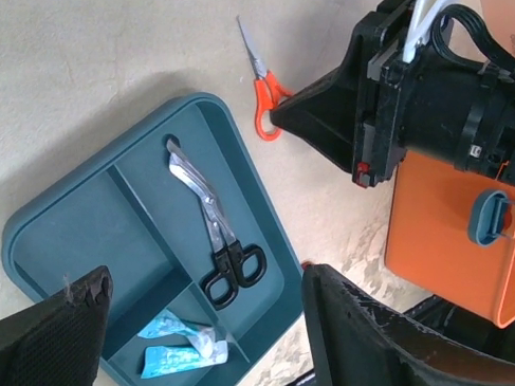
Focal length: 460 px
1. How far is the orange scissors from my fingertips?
217 millimetres
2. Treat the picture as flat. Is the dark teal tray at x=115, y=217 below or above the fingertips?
Above
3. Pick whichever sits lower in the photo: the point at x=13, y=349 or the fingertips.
The point at x=13, y=349
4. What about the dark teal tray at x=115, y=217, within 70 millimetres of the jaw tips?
No
